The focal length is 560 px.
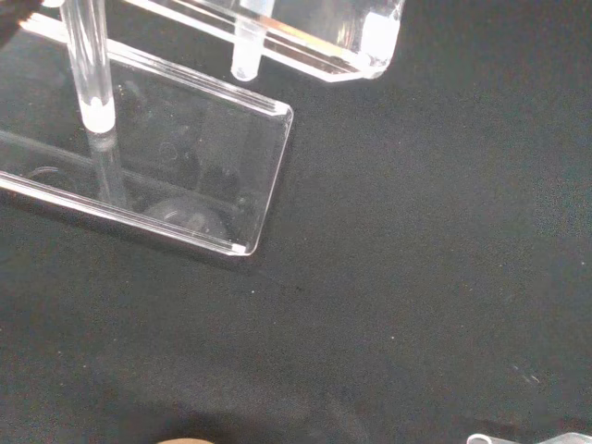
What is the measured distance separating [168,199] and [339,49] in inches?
7.07

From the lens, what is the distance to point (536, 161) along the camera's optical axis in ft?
1.25

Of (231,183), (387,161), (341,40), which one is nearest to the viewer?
(341,40)

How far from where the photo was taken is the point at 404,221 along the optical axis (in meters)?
0.34

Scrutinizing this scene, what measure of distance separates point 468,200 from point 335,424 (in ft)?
0.53

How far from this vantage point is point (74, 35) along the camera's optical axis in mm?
227

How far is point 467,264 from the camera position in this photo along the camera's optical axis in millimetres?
346

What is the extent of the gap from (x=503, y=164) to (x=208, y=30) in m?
0.27

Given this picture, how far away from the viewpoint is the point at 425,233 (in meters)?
0.34

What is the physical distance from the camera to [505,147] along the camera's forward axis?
37.8 cm

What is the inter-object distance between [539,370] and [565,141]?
158mm

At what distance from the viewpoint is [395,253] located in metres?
0.34

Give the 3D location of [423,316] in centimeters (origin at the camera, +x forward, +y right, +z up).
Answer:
(32.9, 7.2, -5.5)

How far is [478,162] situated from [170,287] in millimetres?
211

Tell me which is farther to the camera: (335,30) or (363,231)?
(363,231)

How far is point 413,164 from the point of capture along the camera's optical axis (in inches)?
14.02

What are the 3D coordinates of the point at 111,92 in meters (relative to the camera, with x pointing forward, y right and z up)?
(0.279, -0.092, 0.064)

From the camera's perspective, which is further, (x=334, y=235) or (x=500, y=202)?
(x=500, y=202)

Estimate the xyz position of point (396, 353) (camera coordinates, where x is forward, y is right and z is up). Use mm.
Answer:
(318, 55, -74)

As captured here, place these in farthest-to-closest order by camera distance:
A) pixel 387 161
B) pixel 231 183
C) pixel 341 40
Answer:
pixel 387 161 → pixel 231 183 → pixel 341 40

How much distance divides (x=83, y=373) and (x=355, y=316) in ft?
0.47

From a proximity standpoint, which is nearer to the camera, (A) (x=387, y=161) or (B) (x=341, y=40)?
(B) (x=341, y=40)

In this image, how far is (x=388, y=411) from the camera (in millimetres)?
308
